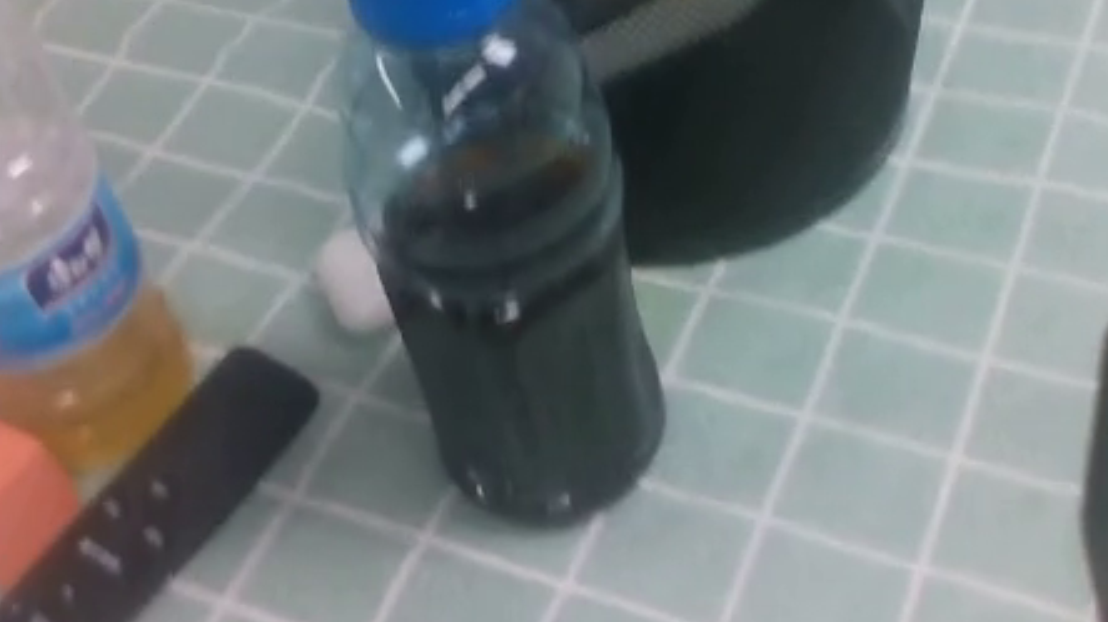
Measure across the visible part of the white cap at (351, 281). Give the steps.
Actual span ≈ 3.7 cm
Endpoints: (330, 240), (376, 331)
Span in the image = √((376 − 330)² + (331 − 240)²) = 102 px
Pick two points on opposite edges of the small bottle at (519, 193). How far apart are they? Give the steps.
Actual span ≈ 6.8 cm
Endpoints: (359, 234), (618, 169)
Span in the image = √((618 − 359)² + (234 − 169)²) = 267 px
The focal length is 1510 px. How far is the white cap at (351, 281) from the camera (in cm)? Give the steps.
Depth = focal length × actual span / span in the image = 1510 × 3.7 / 102 = 54.8 cm
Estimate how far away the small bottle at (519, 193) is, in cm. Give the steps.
Depth = focal length × actual span / span in the image = 1510 × 6.8 / 267 = 38.5 cm
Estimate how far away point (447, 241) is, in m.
0.371
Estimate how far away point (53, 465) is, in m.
0.463
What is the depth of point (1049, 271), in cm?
51.6
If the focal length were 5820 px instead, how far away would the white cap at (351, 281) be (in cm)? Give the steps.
Depth = focal length × actual span / span in the image = 5820 × 3.7 / 102 = 211.1 cm
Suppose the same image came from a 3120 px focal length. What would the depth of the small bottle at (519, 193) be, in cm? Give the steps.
Depth = focal length × actual span / span in the image = 3120 × 6.8 / 267 = 79.5 cm
